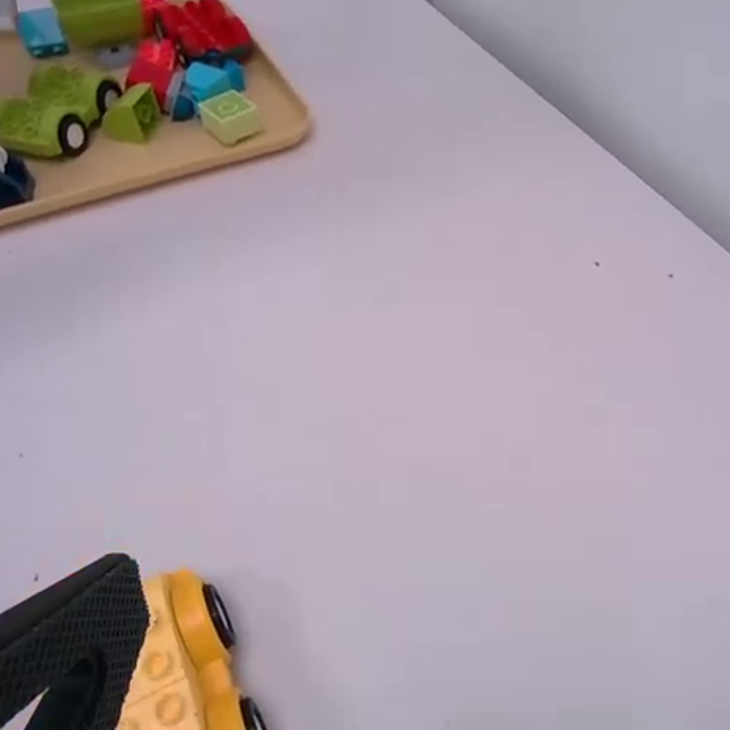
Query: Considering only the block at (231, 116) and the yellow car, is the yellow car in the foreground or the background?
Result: the foreground
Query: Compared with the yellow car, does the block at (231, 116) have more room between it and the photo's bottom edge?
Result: yes
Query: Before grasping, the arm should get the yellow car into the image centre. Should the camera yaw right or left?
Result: left
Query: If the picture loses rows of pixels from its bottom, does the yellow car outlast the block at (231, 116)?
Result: no
